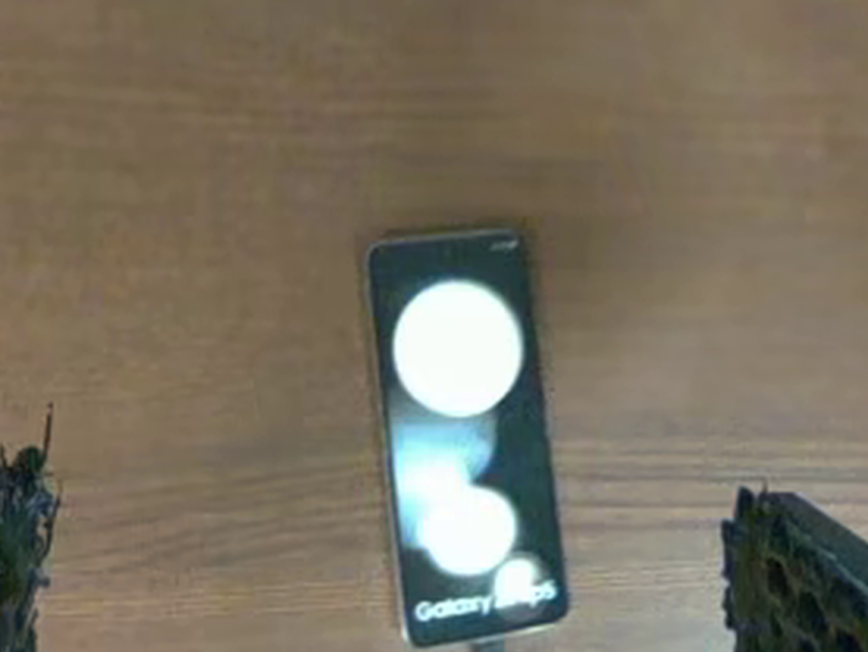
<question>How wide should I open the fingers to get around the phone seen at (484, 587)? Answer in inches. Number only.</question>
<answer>2.8</answer>
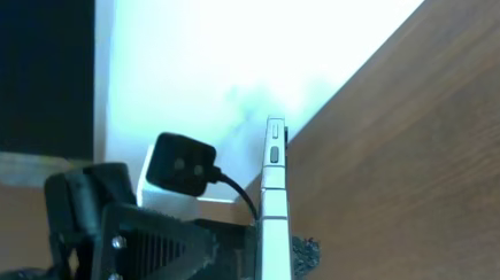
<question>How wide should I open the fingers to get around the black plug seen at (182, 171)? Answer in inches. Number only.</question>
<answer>2.2</answer>
